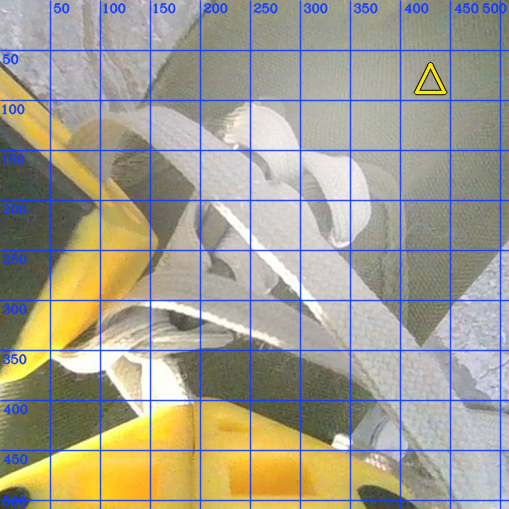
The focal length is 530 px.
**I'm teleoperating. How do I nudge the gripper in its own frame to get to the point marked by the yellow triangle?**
Right by 5.8cm, up by 5.0cm, forward by 6.1cm

